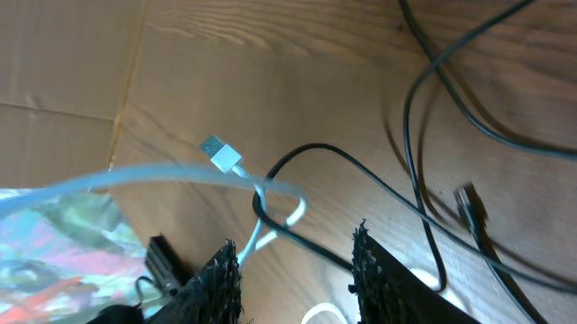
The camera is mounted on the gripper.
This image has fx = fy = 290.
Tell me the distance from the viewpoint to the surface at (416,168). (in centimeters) 25.8 centimeters, roughly.
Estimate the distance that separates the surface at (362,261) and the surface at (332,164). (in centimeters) 23.1 centimeters
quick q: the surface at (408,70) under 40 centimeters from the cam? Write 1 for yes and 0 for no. 1
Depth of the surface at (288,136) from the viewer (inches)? 14.3 inches.
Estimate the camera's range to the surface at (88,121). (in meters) It's 0.736 meters away.
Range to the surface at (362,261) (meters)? 0.089 meters from the camera.
